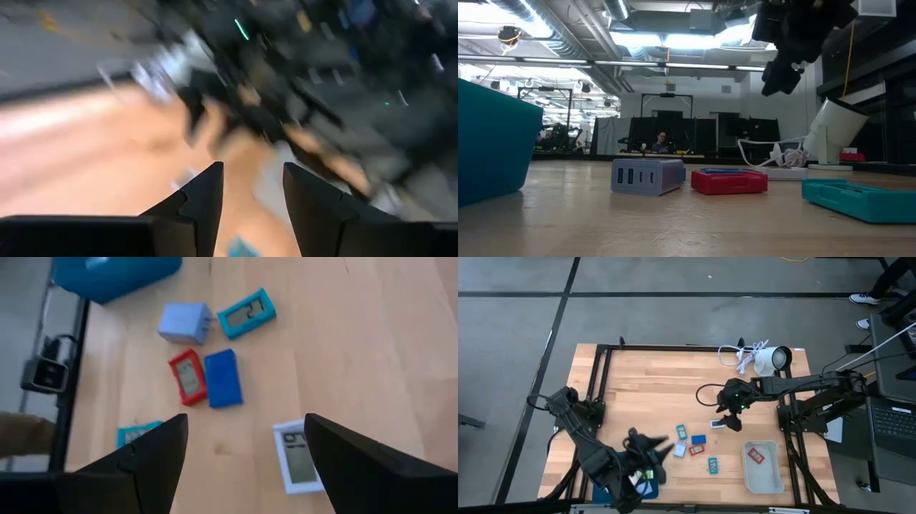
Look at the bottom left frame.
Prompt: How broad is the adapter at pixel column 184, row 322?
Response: 6.4 centimeters

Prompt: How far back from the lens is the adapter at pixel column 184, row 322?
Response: 28.2 centimeters

